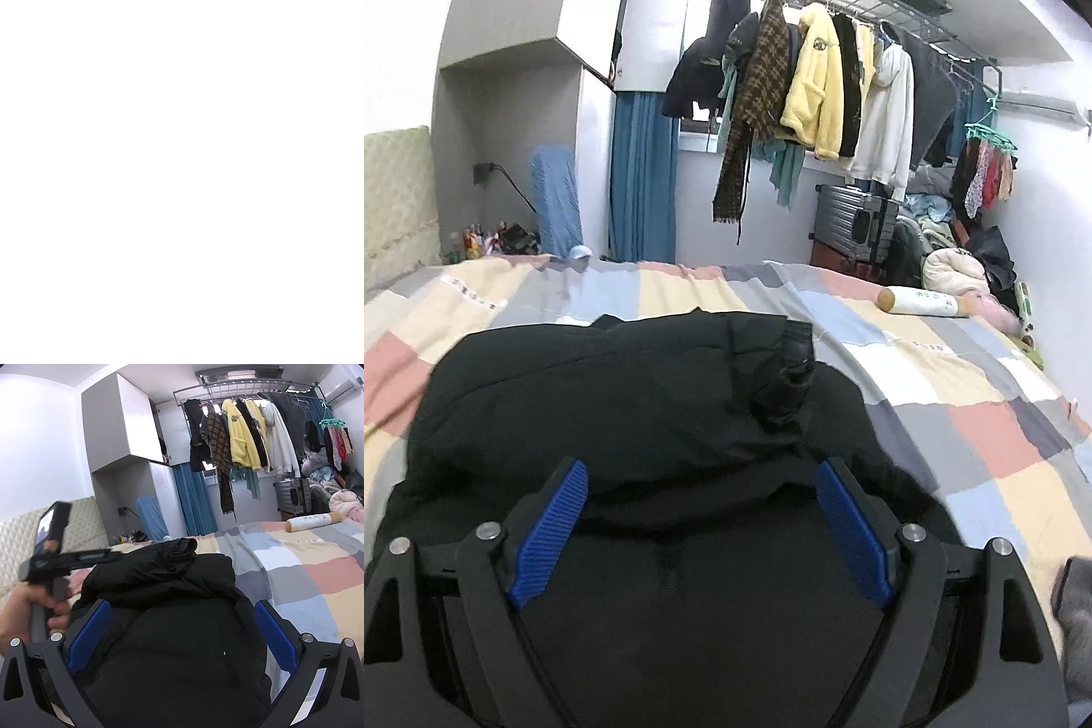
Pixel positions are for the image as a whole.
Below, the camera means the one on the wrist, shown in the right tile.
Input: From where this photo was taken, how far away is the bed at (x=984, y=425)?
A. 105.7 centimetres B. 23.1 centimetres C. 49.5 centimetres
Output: C
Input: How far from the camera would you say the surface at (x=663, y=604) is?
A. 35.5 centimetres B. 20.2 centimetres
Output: B
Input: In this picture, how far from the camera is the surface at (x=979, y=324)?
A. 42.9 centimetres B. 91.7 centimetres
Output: B
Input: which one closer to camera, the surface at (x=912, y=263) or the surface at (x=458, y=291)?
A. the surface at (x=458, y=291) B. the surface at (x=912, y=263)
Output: A
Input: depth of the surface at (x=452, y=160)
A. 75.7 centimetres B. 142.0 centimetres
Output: A
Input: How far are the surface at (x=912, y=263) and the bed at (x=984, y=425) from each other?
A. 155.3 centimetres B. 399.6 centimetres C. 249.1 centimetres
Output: A
